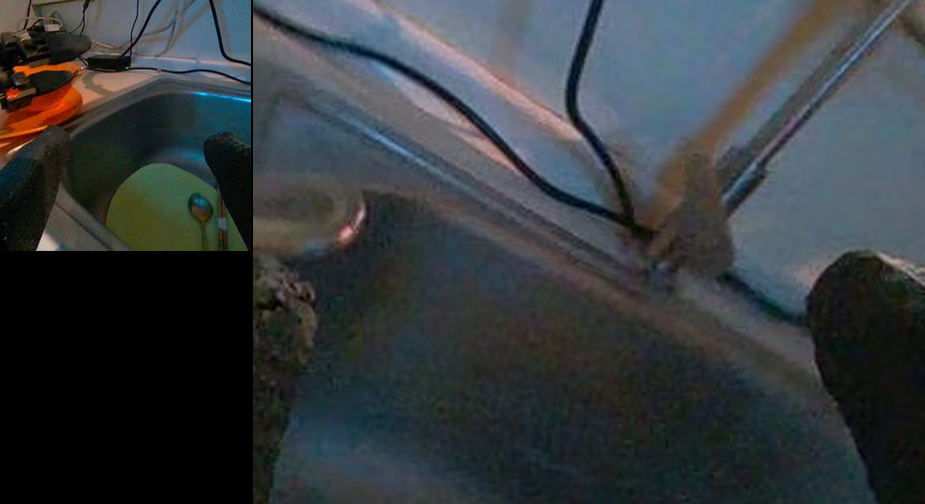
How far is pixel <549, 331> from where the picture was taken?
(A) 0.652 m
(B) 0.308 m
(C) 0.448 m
C
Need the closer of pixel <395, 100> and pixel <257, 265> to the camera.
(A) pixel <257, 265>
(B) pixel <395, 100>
A
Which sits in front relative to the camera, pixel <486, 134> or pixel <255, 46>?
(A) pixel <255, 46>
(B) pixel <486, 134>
A
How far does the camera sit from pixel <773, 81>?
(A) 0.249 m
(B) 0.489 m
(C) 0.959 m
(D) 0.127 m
B
